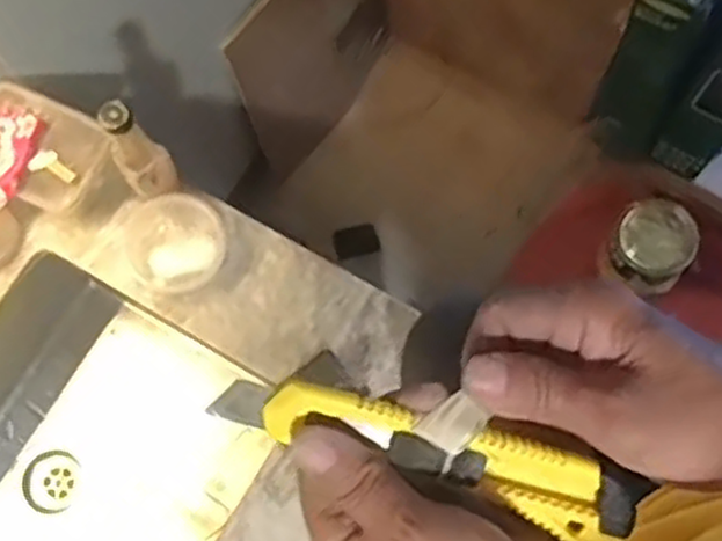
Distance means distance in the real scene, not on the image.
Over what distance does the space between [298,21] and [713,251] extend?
1.065 m

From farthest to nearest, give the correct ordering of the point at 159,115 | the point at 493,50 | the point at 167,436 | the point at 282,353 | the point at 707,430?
the point at 493,50 > the point at 159,115 > the point at 167,436 > the point at 282,353 > the point at 707,430

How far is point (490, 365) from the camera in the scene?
327 mm

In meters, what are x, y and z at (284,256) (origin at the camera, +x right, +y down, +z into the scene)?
(-0.091, -0.016, 1.036)

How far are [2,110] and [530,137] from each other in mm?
1430

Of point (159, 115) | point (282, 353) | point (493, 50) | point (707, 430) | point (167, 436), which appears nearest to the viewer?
point (707, 430)

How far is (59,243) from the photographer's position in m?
1.034

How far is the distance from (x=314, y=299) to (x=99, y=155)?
0.295 meters

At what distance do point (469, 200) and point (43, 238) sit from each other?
136.6 centimetres

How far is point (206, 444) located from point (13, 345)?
1.087 feet

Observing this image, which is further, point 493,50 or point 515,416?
point 493,50

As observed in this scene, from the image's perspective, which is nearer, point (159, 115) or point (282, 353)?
point (282, 353)

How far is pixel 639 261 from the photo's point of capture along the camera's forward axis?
177.8 cm

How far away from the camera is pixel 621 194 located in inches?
76.26

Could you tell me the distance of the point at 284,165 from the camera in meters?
2.096

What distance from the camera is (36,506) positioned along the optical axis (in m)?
1.171

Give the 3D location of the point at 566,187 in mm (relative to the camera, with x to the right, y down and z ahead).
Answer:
(455, -184, 1936)

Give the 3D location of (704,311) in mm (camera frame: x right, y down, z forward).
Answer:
(786, 93, 1980)

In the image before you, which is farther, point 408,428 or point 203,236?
point 203,236

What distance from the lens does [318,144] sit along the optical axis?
6.948 feet

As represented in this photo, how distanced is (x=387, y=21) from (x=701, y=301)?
0.966 metres

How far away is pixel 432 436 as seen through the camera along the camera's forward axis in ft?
1.043

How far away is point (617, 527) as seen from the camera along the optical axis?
0.328 m
